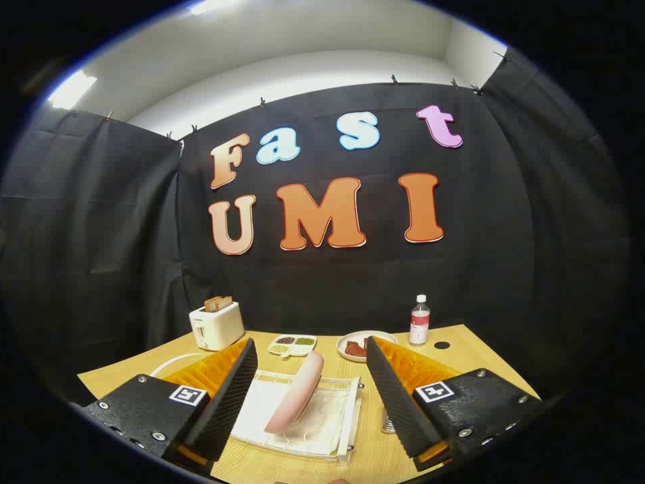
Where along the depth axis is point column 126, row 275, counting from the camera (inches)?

27.0 inches.

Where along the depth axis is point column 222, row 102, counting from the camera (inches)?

40.1 inches.

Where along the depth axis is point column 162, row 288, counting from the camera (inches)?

34.2 inches.

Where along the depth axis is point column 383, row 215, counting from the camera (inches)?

31.4 inches.

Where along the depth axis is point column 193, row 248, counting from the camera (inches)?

39.0 inches.

